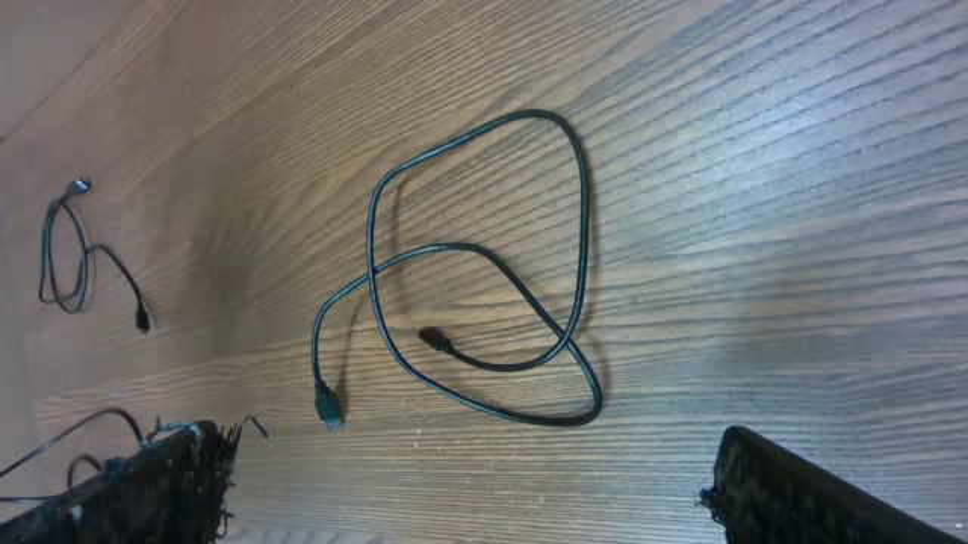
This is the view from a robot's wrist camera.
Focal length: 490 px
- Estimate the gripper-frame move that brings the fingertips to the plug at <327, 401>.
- 0.119 meters left, then 0.177 meters down, then 0.228 meters forward
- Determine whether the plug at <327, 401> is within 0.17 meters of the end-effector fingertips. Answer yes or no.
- No
